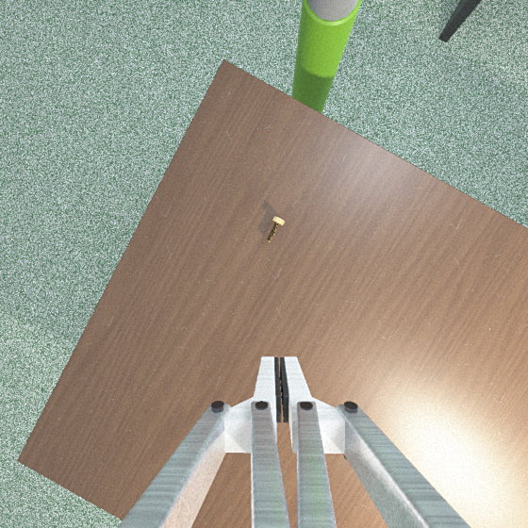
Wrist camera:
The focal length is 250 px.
Verify: TCP axis passes within 40 millimetres of the bolt.
Answer: Nope.
Shift needed to aim at the point at (222, 220), excluding any forward motion?
Answer: Left 87 millimetres, up 113 millimetres.
How far away does the bolt sit from the point where this was shot?
Answer: 418 millimetres.
The point at (466, 271): still ahead of the fingertips after they advance 500 millimetres in the direction they face?
Answer: Nope.
how much sideways and how much vertical for the gripper to target the point at (345, 139)
Answer: Right 118 millimetres, up 244 millimetres.
How far laterally do the gripper fingers have to travel to be aligned with the point at (466, 271)?
Answer: Right 320 millimetres.
